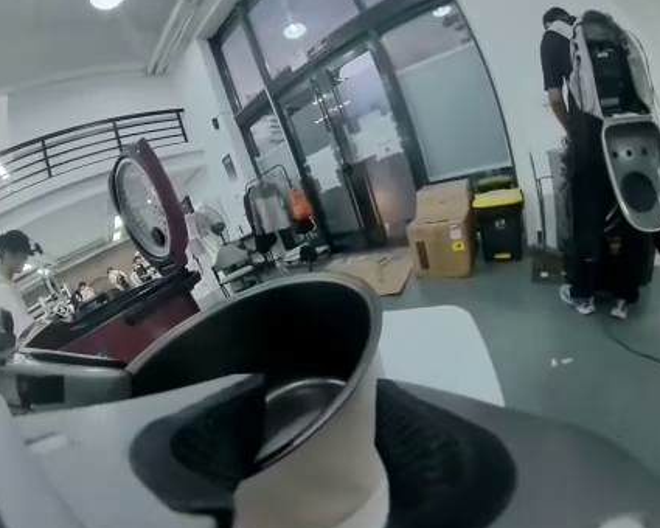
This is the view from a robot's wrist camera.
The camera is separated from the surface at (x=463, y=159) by 2.11 meters.
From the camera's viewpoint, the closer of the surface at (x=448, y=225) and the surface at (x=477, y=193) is the surface at (x=448, y=225).
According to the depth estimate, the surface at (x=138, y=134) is 3.13 meters from the camera.
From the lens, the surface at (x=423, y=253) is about 1.89 meters away.
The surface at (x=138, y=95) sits 3.04 meters from the camera.
